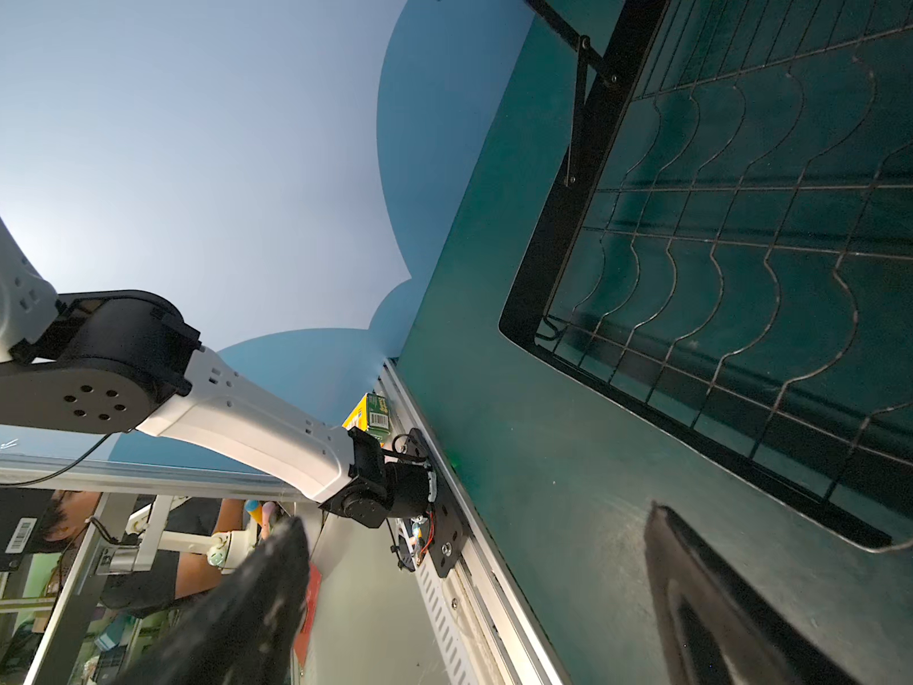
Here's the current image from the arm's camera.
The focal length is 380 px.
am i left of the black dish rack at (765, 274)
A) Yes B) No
A)
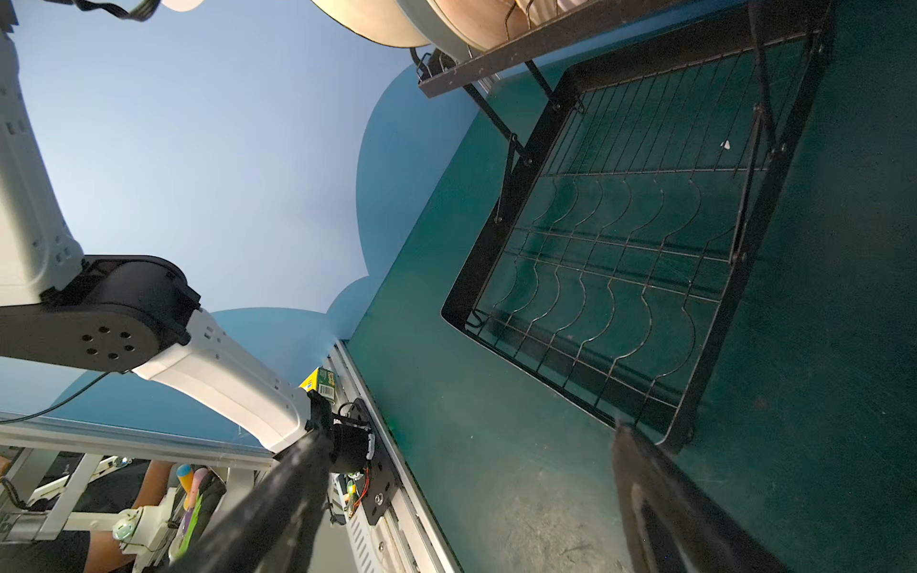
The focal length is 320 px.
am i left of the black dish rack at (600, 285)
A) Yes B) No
A)
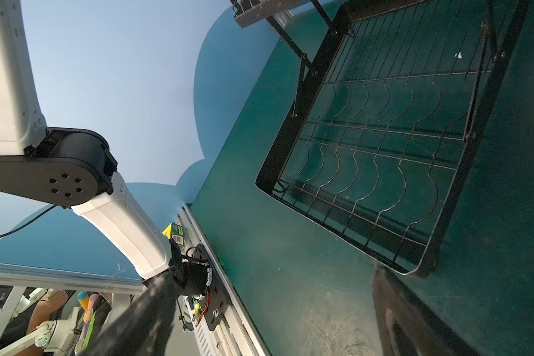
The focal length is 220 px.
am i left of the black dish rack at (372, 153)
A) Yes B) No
A)
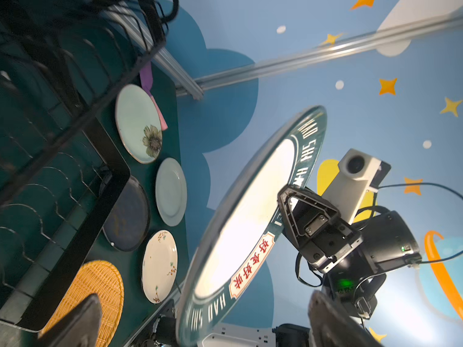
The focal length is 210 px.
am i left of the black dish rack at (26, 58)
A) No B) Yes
A)
